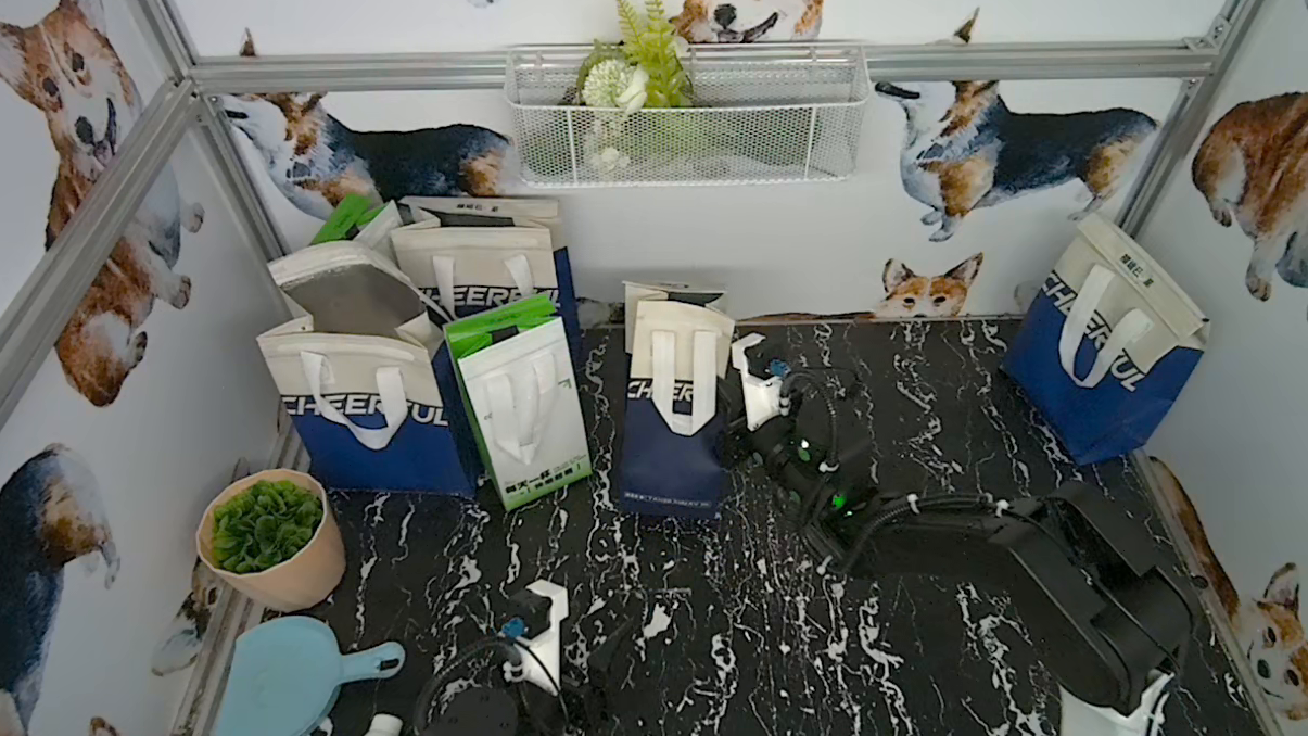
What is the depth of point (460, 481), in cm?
101.6
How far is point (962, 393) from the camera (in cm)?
116.3
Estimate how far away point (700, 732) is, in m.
0.859
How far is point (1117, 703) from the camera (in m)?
0.533
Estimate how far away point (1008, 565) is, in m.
0.533
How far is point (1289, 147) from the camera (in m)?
0.879
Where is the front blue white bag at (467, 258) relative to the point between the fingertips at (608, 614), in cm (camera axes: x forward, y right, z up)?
19.7, -18.7, 38.2
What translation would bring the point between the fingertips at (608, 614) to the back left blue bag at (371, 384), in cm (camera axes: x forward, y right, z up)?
8.8, -26.4, 22.7
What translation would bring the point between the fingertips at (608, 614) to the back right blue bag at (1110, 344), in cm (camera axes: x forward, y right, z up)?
18.5, 59.3, 27.7
